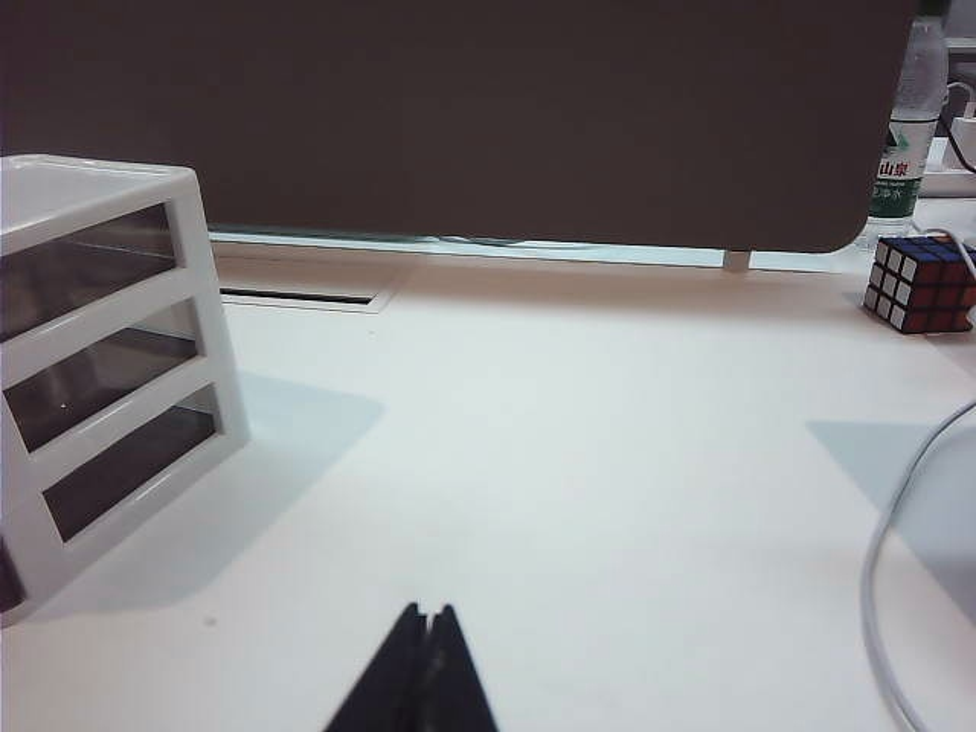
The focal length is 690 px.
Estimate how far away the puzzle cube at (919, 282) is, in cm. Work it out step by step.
Real size ~ 7.6 cm
Endpoints: (919, 235), (919, 333)
Apparent size = 333 - 235 = 98 px
Distance from the camera = focal length * real size / apparent size = 690 * 7.6 / 98 = 53.5 cm
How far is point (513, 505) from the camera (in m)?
0.36
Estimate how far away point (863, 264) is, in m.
0.67
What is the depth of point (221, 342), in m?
0.38
